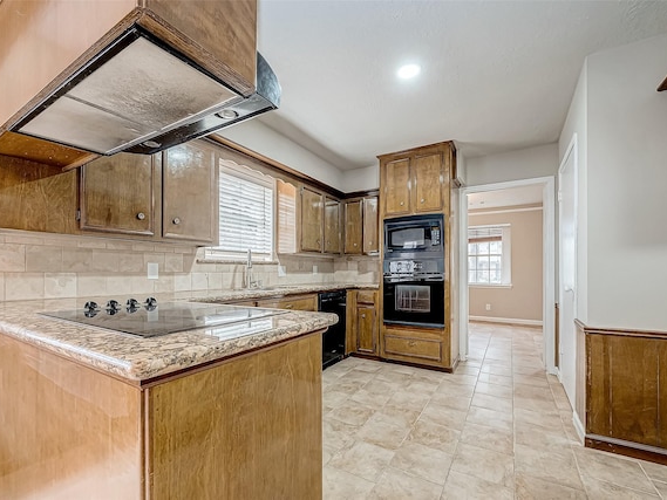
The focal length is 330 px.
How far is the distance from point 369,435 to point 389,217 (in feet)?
8.21

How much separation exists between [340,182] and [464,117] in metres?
2.10

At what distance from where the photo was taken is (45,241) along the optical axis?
188 centimetres

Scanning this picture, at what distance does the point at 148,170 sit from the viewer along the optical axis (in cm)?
215

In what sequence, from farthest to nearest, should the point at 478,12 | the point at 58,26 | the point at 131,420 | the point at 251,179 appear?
1. the point at 251,179
2. the point at 478,12
3. the point at 58,26
4. the point at 131,420

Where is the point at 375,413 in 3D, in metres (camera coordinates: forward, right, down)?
(2.62, 0.33, 1.29)

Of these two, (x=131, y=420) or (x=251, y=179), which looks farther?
(x=251, y=179)

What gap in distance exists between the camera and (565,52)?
2.27 m

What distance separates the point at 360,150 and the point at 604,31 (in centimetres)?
245

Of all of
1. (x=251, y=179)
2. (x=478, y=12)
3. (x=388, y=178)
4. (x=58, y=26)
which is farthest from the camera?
(x=388, y=178)

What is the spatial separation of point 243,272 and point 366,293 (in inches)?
63.7

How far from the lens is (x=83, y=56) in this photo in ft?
2.42

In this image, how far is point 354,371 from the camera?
3.65 meters

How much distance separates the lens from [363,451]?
2096 mm

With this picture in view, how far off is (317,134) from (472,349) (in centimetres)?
367

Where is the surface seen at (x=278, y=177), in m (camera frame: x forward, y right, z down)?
(3.56, -0.59, -0.78)

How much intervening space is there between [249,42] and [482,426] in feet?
9.01

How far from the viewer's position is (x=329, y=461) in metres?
1.99

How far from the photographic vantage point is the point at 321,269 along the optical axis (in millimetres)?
4701

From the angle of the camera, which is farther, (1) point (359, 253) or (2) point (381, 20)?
(1) point (359, 253)

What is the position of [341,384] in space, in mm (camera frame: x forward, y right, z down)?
(3248, 79, 1318)

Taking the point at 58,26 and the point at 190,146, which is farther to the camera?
the point at 190,146

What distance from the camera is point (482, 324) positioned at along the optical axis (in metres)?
6.87
